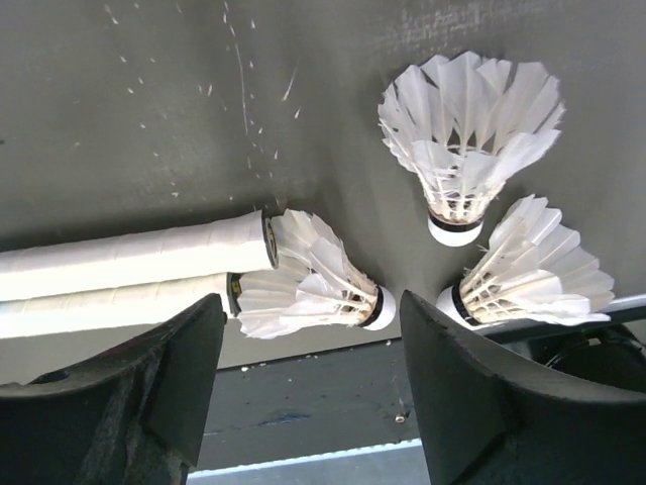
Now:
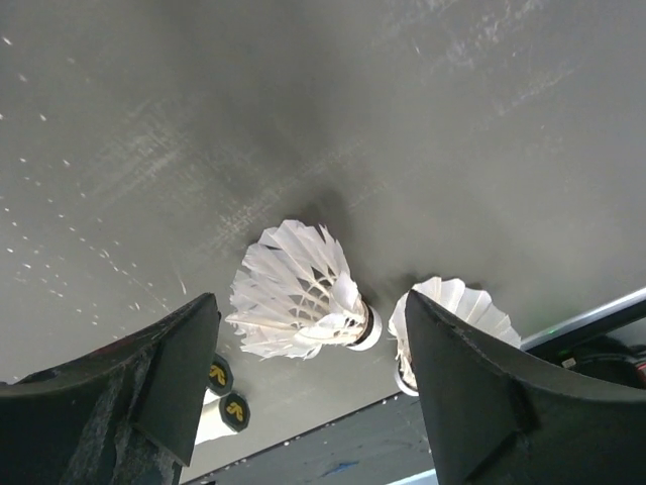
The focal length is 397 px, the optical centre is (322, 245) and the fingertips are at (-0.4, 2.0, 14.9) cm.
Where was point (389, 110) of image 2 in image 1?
out of view
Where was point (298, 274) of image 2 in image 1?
[435, 129]
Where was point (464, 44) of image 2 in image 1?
out of view
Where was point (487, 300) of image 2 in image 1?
[575, 242]
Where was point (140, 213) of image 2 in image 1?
out of view
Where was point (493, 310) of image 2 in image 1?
[578, 253]
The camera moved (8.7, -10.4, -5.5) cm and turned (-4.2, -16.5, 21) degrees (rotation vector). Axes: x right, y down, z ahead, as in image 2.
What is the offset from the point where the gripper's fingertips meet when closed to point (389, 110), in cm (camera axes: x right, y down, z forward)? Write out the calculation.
Same point in image 1: out of view, so can't triangulate
Depth ≈ 16.2 cm
Right of the camera = (x − centre x) × depth ÷ focal length = (389 − 322) × 16.2 ÷ 397 = 2.7 cm
Down from the camera = (y − centre y) × depth ÷ focal length = (110 − 245) × 16.2 ÷ 397 = -5.5 cm
Offset = (right, down, depth) − fingertips = (2.7, -5.5, 16.2) − (-0.4, 2.0, 14.9) = (3.1, -7.5, 1.3) cm
If I closed now, would that point be between the fingertips? no
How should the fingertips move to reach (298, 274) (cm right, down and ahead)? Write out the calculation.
Same point in image 1: (435, 129)
Lens distortion: small
With the camera's turn undone = (435, 129) rotated by (4.2, 16.5, -21) degrees = (510, 20)
Parallax in y = 20 − 274 = -254 px
Pixels from centre = 20 − 245 = -225 px
Depth = (focal length × move down − pixels from centre × move ahead) ÷ parallax = (397 × (-10.4) − (-225) × (-5.5)) ÷ (-254) = (-4128.8 − 1237.5) ÷ (-254) = -5366.3 ÷ (-254) = 21.1 cm
Right of the camera = (x − centre x) × depth ÷ focal length = (298 − 322) × 21.1 ÷ 397 = -1.3 cm
Down from the camera = (y − centre y) × depth ÷ focal length = (274 − 245) × 21.1 ÷ 397 = 1.5 cm
Offset = (right, down, depth) − fingertips = (-1.3, 1.5, 21.1) − (-0.4, 2.0, 14.9) = (-0.9, -0.5, 6.2) cm
If I closed now, would that point be between the fingertips? no
